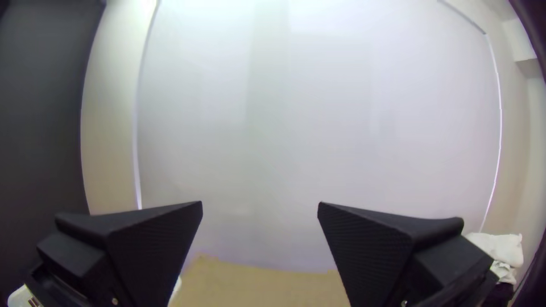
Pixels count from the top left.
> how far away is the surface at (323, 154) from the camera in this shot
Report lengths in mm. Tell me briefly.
In camera coordinates, the surface at (323, 154) has a depth of 601 millimeters.
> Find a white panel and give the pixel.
(318, 125)
